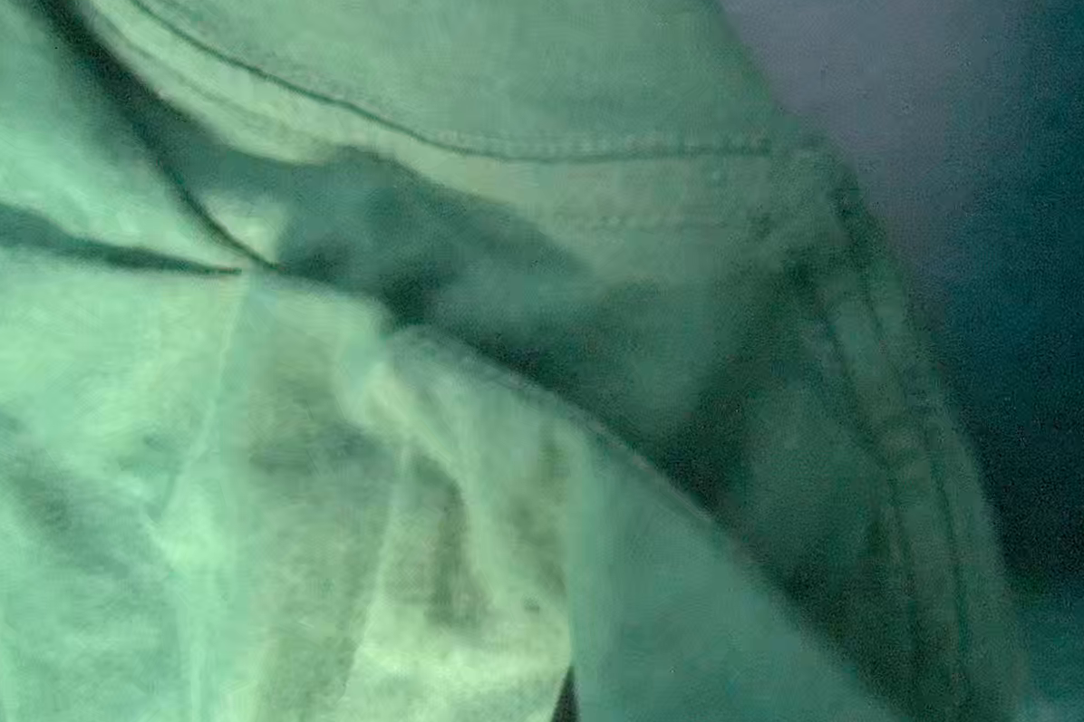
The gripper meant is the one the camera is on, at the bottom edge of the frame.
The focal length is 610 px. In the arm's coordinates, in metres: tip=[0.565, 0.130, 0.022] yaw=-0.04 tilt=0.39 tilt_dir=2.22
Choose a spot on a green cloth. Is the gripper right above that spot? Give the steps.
Green cloth: at (327, 354)
Going straight down, the gripper lands at: (597, 685)
Offset right in the image ≈ -0.042 m
Offset up in the image ≈ 0.048 m
Image right, in the arm's axes = (cos(yaw), sin(yaw)) = (cos(-0.04), sin(-0.04)) = (0.999, -0.040)
Image up, in the arm's axes = (-sin(yaw), cos(yaw)) = (0.040, 0.999)
Move = offset right × image right + offset up × image up = -0.042 × (0.999, -0.040) + 0.048 × (0.040, 0.999) = (-0.040, 0.050) m
Target = tip + move = (0.565, 0.130) + (-0.040, 0.050) = (0.525, 0.180) m
Distance to move = √((-0.040)² + 0.050²) = 0.064 m
Lined up (within 0.02 m)? 0.064 ≥ 0.02, so no
